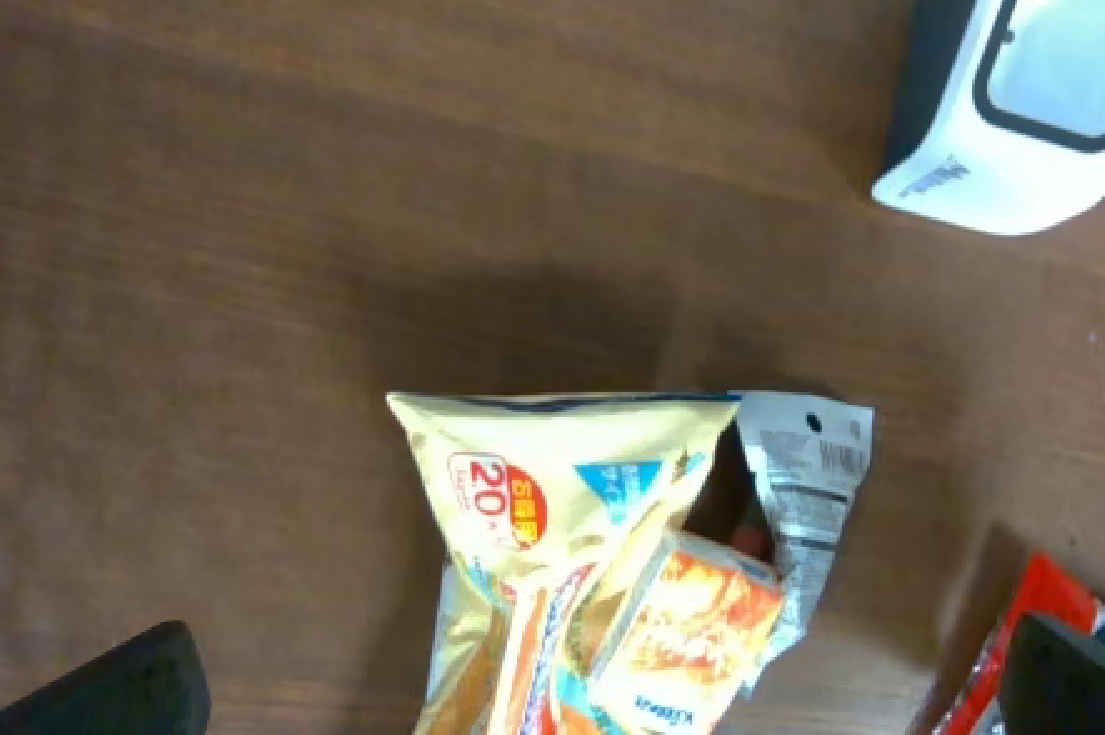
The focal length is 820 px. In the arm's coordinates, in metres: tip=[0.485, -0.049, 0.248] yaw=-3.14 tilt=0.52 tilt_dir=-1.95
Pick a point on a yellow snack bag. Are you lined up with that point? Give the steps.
Yellow snack bag: at (566, 476)
Spot straight below the gripper: (494, 489)
Offset right in the picture ≈ 0.026 m
Offset up in the picture ≈ 0.003 m
Picture right, in the arm's axes = (cos(yaw), sin(yaw)) = (cos(-3.14), sin(-3.14)) = (-1.000, -0.002)
Picture up, in the arm's axes = (-sin(yaw), cos(yaw)) = (0.002, -1.000)
Move = offset right * picture right + offset up * picture up = 0.026 * (-1.000, -0.002) + 0.003 * (0.002, -1.000) = (-0.026, -0.003) m
New position = tip + move = (0.485, -0.049) + (-0.026, -0.003) = (0.459, -0.052) m
Length of the move = sqrt((-0.026)^2 + (-0.003)^2) = 0.026 m
Lined up (within 0.02 m)? 0.026 >= 0.02, so no
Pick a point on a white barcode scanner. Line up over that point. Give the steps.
White barcode scanner: at (1053, 1)
Spot straight below the gripper: (494, 489)
Offset right in the picture ≈ 0.211 m
Offset up in the picture ≈ 0.187 m
Picture right, in the arm's axes = (cos(yaw), sin(yaw)) = (cos(-3.14), sin(-3.14)) = (-1.000, -0.002)
Picture up, in the arm's axes = (-sin(yaw), cos(yaw)) = (0.002, -1.000)
Move = offset right * picture right + offset up * picture up = 0.211 * (-1.000, -0.002) + 0.187 * (0.002, -1.000) = (-0.211, -0.187) m
New position = tip + move = (0.485, -0.049) + (-0.211, -0.187) = (0.274, -0.236) m
Length of the move = sqrt((-0.211)^2 + (-0.187)^2) = 0.282 m
Lined up before moving (within 0.02 m)? 0.282 >= 0.02, so no
